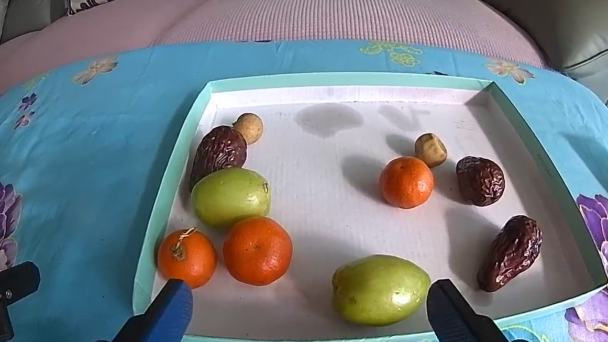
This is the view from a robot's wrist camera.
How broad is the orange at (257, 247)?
Just about 3.7 cm.
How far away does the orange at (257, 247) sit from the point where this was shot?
Estimated at 16.8 cm.
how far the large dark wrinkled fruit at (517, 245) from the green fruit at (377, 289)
Best guess: 9.7 cm.
